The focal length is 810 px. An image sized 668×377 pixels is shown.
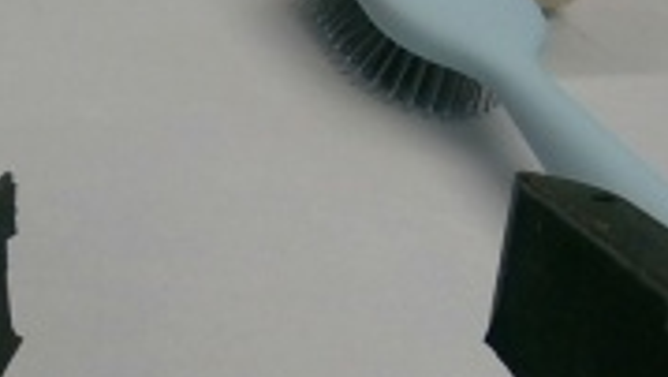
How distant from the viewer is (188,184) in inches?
9.05

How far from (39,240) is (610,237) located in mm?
143

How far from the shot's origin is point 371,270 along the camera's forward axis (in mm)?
223

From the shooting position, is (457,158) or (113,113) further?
(457,158)

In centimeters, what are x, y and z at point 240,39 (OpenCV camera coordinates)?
(-3.6, -5.6, 31.0)

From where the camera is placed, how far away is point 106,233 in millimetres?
204

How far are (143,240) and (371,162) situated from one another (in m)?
0.088

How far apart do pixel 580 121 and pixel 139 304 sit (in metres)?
0.147

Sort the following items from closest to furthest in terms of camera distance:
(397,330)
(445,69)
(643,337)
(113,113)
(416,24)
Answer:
(643,337), (397,330), (113,113), (416,24), (445,69)

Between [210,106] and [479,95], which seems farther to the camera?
[479,95]

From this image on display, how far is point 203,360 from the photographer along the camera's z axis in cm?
18.0

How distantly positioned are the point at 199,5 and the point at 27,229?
0.153 m

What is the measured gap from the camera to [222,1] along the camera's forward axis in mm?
331

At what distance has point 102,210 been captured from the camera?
0.690 ft

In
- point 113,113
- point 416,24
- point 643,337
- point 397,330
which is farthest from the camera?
point 416,24

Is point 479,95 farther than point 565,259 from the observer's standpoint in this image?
Yes

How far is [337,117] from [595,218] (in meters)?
0.185

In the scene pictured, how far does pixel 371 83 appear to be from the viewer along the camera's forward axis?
0.309m

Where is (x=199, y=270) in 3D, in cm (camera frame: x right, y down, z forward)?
(-3.4, 2.1, 20.3)

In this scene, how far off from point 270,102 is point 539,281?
18.4cm

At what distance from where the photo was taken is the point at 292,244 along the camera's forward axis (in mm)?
222

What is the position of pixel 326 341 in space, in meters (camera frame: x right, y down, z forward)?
(-0.002, 0.037, 0.196)

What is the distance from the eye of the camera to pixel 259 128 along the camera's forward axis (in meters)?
0.264
